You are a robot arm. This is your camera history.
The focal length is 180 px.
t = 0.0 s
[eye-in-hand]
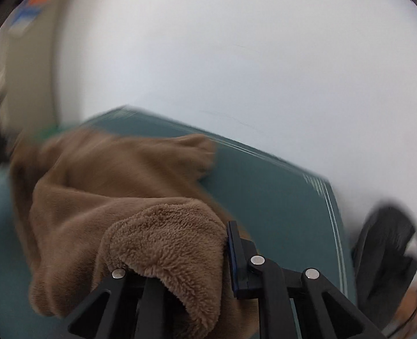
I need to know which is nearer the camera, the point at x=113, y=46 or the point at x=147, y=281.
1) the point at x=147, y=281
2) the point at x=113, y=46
1
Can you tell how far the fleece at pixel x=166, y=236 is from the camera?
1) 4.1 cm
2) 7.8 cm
2
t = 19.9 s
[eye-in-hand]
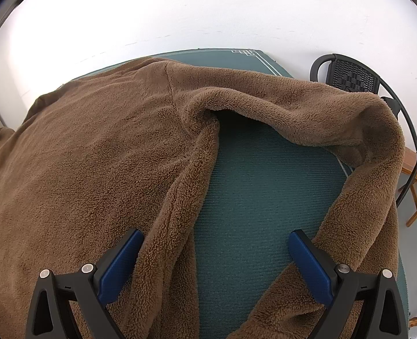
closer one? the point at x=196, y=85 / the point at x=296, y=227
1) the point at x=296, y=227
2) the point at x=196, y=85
1
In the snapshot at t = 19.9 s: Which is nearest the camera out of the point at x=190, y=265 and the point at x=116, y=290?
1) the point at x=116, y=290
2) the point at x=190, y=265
1
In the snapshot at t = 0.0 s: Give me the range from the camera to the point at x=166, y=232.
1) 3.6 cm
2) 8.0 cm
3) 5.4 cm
2
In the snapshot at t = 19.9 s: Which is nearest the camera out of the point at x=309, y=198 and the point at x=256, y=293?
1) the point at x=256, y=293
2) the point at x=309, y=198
1
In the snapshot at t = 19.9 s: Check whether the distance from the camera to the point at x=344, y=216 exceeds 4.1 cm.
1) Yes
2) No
1
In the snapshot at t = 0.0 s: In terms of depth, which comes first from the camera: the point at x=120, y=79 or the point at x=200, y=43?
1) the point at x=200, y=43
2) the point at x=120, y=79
1
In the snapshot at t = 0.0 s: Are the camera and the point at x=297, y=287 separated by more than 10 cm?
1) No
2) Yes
1
